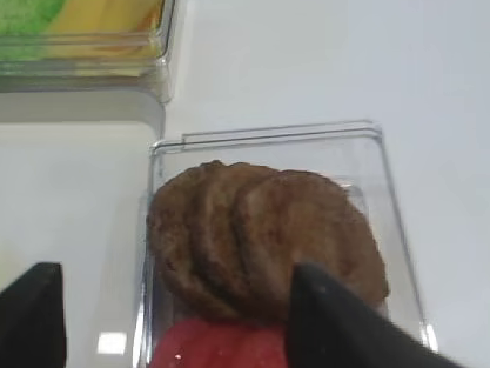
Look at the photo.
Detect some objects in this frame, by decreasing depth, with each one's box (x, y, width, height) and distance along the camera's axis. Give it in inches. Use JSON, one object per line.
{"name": "brown burger patty", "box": [147, 161, 90, 158], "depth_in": 11.8}
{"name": "brown burger patty", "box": [233, 172, 155, 147], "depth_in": 11.6}
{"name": "brown burger patty", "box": [192, 162, 85, 152], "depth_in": 11.2}

